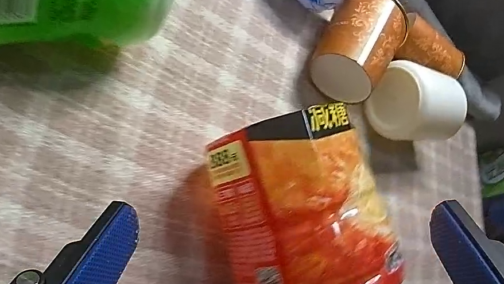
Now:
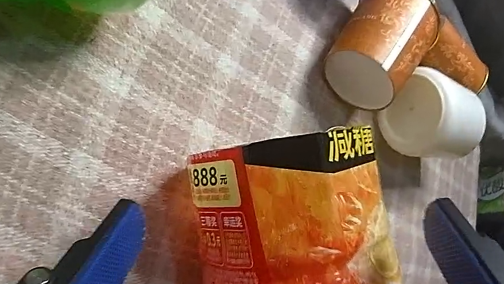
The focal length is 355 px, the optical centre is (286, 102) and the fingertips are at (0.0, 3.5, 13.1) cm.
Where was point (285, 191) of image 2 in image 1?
[282, 157]
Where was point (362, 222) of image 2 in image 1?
[346, 176]
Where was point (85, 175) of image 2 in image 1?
[123, 175]
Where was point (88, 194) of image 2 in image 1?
[126, 190]
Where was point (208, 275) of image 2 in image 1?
[231, 241]
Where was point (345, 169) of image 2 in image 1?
[326, 136]
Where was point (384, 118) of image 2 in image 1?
[371, 111]
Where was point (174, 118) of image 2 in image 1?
[189, 125]
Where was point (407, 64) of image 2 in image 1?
[380, 58]
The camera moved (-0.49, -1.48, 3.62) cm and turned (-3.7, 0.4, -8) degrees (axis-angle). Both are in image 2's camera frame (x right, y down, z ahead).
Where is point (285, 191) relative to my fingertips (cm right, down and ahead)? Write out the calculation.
Match in image 1: (282, 157)
Lens distortion: small
With the camera's turn undone = (282, 157) rotated by (3.7, -0.4, 8) degrees = (274, 133)
Shift in y = 133 - 191 = -58 px
Pixels from centre = 133 - 102 = 31 px
Depth = (focal length * move down - pixels from centre * move ahead) / shift = (355 * (-1.48) - 31 * 3.62) / (-58) = (-525.4 - 112.22) / (-58) = -637.62 / (-58) = 11.0 cm
Right of the camera = (x - centre x) * depth / focal length = (285 - 286) * 11.0 / 355 = 0.0 cm
Down from the camera = (y - centre y) * depth / focal length = (191 - 102) * 11.0 / 355 = 2.8 cm
From the fingertips = (right, down, depth) - fingertips = (0.0, 2.8, 11.0) - (0.0, 3.5, 13.1) = (0.0, -0.7, -2.1) cm
Between the fingers? maybe
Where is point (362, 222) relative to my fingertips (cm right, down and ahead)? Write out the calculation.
Match in image 1: (346, 176)
Lens distortion: small
With the camera's turn undone = (346, 176) rotated by (3.7, -0.4, 8) degrees = (334, 160)
Shift in y = 160 - 222 = -62 px
Pixels from centre = 160 - 102 = 58 px
Depth = (focal length * move down - pixels from centre * move ahead) / shift = (355 * (-1.48) - 58 * 3.62) / (-62) = (-525.4 - 209.96) / (-62) = -735.36 / (-62) = 11.9 cm
Right of the camera ~ 2.7 cm
Down from the camera ~ 4.3 cm
From the fingertips = (right, down, depth) - fingertips = (2.7, 4.3, 11.9) - (0.0, 3.5, 13.1) = (2.7, 0.8, -1.2) cm
Between the fingers? maybe
